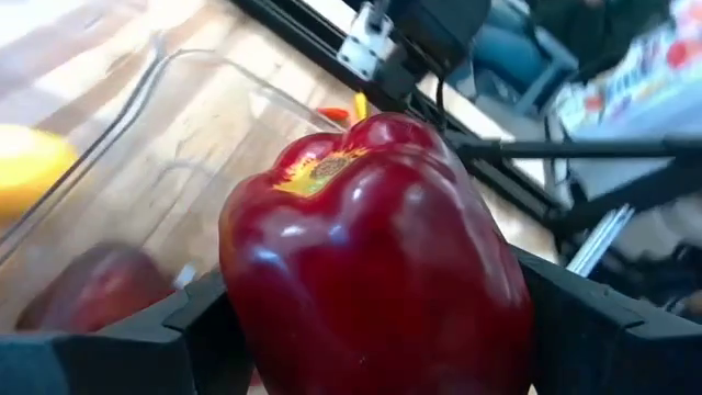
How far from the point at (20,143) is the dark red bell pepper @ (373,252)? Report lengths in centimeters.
24.2
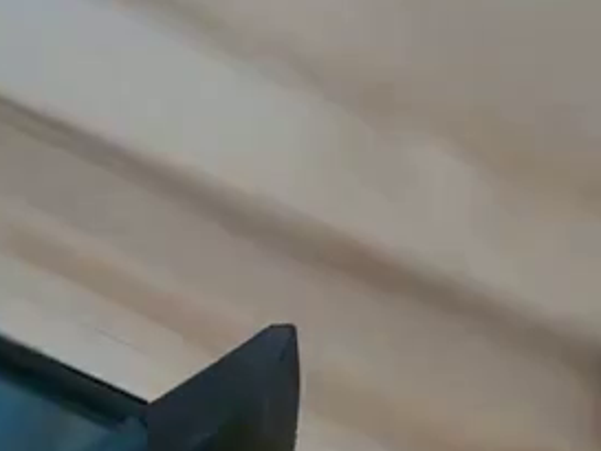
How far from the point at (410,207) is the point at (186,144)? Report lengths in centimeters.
7.2
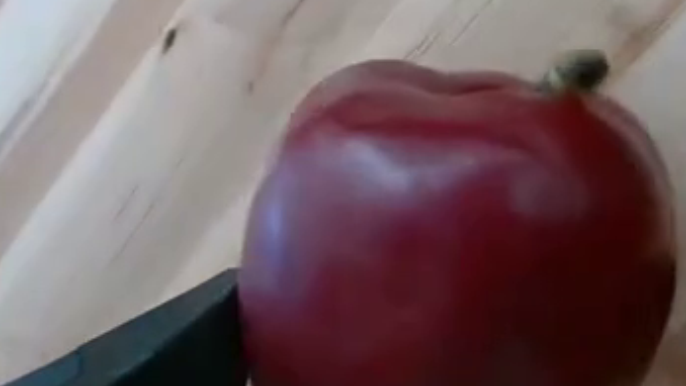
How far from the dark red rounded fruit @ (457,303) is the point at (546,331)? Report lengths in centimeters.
1.3
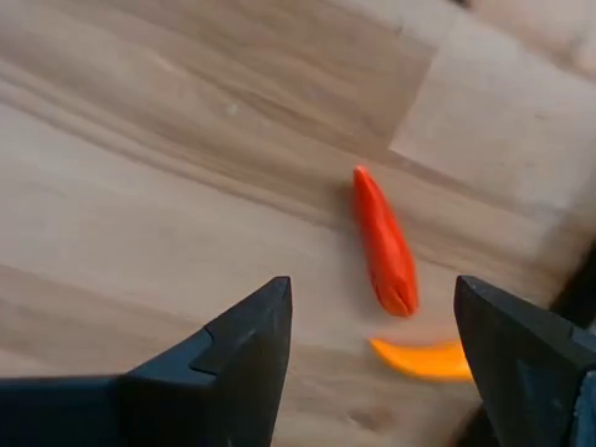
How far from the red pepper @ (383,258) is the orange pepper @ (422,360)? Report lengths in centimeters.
5.1
